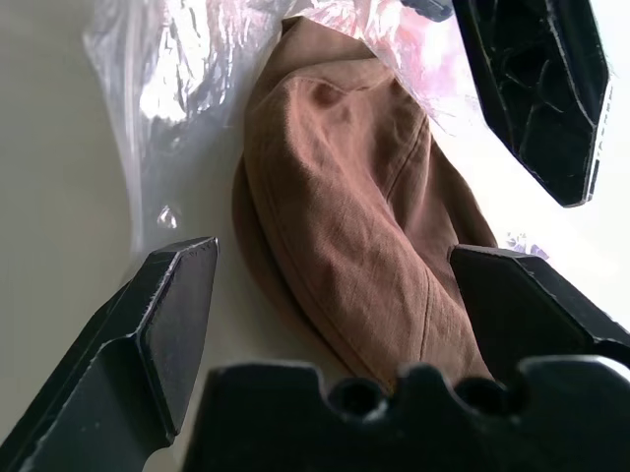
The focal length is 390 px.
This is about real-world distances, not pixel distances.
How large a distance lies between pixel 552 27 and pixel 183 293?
0.319 feet

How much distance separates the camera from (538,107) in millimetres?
92

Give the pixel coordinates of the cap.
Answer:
(345,206)

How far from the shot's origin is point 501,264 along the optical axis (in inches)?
3.09

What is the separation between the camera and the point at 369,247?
122 millimetres

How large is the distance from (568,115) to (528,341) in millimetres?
54

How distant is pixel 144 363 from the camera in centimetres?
6.0

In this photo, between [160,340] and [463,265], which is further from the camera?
[463,265]

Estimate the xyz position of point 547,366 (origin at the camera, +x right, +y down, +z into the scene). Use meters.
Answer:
(0.032, 0.018, 0.052)

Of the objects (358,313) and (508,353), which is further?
(358,313)

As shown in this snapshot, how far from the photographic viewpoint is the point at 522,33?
90 millimetres

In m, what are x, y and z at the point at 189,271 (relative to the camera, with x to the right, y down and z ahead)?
(-0.025, 0.007, 0.080)

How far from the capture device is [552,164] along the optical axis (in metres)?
0.09

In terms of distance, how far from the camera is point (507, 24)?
0.301ft

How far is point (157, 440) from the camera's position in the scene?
0.222 feet

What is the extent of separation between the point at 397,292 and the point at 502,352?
0.04m
